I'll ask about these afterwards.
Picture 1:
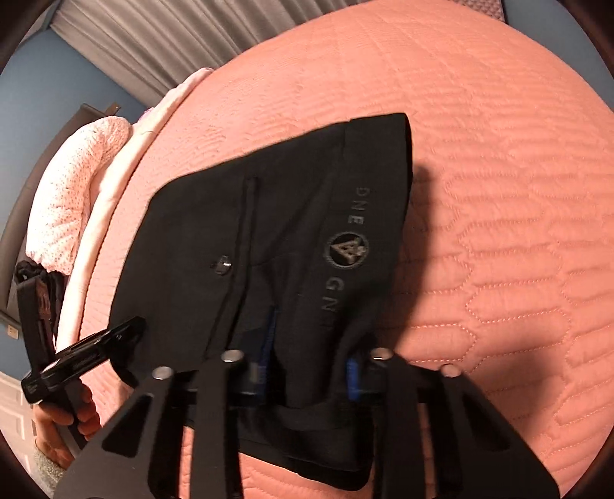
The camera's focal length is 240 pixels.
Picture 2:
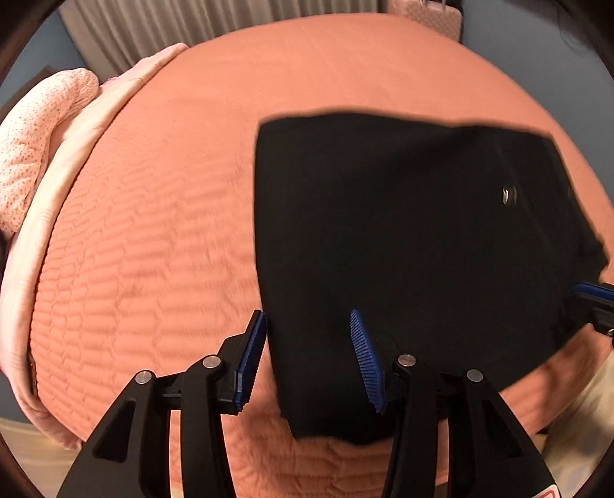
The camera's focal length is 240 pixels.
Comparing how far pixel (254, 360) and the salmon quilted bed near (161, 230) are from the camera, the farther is the salmon quilted bed near (161, 230).
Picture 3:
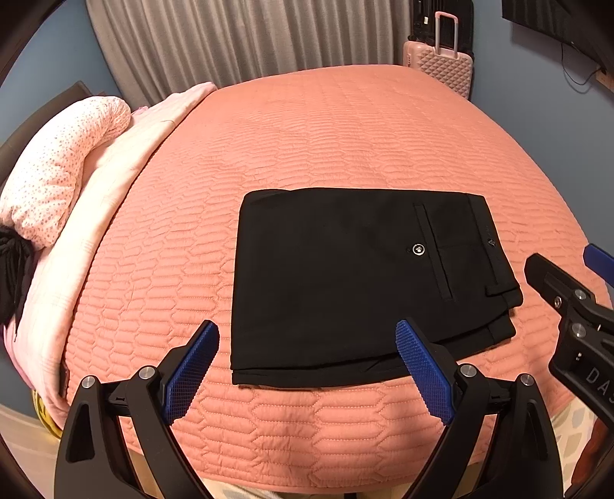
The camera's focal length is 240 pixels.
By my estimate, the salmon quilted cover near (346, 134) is 19.9 inches from the camera.
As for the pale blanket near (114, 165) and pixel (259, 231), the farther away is the pale blanket near (114, 165).
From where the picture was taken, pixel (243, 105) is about 29.3 inches away.
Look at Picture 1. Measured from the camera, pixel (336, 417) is 3.4 inches away.
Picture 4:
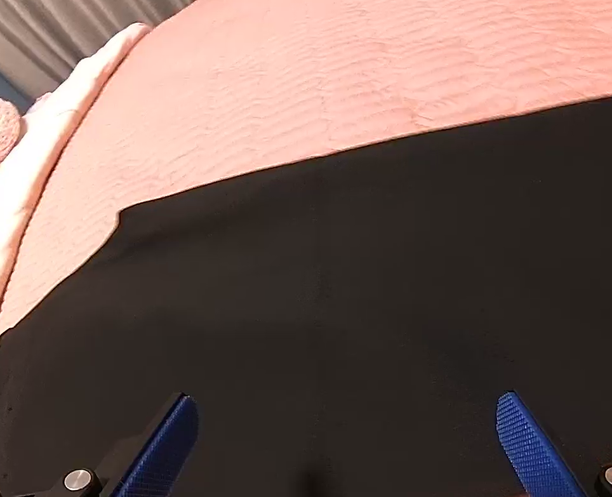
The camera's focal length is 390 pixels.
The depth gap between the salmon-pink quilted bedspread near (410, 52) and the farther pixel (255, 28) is 8.2 inches.
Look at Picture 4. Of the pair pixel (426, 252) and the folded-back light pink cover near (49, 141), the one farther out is the folded-back light pink cover near (49, 141).
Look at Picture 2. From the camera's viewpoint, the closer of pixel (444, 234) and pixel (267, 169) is pixel (444, 234).
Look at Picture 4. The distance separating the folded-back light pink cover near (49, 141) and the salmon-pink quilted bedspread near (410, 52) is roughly 27.0 inches.
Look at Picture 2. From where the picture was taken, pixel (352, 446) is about 4.2 inches away.
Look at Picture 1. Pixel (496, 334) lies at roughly 3.5 inches from the camera.
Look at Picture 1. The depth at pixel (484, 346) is 3.6 inches.
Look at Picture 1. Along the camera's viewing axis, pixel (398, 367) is 2.8 inches out.
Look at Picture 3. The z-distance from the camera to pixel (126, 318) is 12.2 inches.
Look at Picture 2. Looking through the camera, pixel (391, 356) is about 3.2 inches away.
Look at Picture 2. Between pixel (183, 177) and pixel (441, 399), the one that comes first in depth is pixel (441, 399).
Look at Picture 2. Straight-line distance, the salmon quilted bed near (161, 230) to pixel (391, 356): 8.2 inches.
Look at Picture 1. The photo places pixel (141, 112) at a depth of 56.7 inches.
